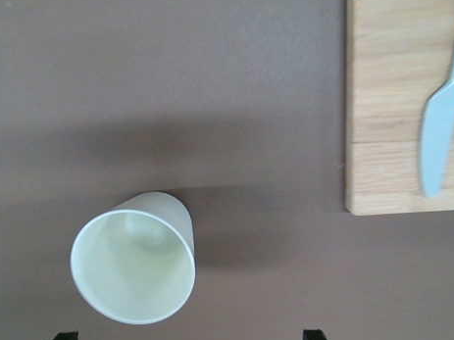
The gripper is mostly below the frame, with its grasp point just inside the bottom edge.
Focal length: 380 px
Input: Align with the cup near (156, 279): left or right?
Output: Left
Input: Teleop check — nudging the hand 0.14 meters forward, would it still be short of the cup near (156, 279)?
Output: No
